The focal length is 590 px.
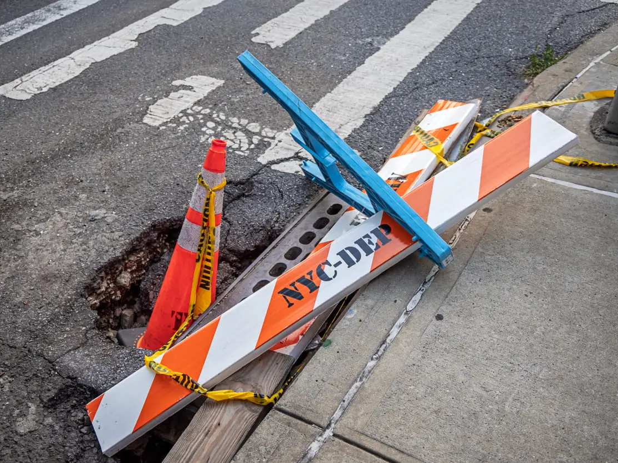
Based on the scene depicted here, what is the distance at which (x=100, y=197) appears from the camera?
407cm

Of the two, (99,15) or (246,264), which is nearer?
(246,264)

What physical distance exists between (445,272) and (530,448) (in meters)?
1.03

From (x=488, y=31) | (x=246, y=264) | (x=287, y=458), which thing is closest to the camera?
(x=287, y=458)

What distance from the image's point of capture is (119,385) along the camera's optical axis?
2.71 metres

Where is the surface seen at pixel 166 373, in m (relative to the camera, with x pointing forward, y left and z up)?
(2.69, 0.65, -0.65)

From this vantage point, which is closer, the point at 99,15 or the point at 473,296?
the point at 473,296

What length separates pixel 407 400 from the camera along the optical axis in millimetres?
2572

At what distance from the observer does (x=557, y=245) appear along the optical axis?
10.7ft

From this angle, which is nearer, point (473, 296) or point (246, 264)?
point (473, 296)

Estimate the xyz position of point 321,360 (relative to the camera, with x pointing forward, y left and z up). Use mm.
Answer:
(2777, -60, -607)

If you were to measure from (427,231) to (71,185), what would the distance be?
8.54 ft

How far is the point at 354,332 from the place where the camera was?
114 inches

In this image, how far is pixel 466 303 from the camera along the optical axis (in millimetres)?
2990

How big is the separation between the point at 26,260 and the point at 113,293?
60 cm

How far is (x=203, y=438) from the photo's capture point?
8.42 ft

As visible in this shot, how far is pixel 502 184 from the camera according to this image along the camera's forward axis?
125 inches

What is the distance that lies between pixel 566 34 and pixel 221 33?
3467 mm

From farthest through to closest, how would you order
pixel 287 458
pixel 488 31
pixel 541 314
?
pixel 488 31 → pixel 541 314 → pixel 287 458

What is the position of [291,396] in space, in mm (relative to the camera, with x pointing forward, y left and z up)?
(2642, 77, -737)

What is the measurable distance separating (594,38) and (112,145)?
4585 mm

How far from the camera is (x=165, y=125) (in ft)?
15.8

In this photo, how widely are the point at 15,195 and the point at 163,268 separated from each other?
1.30m
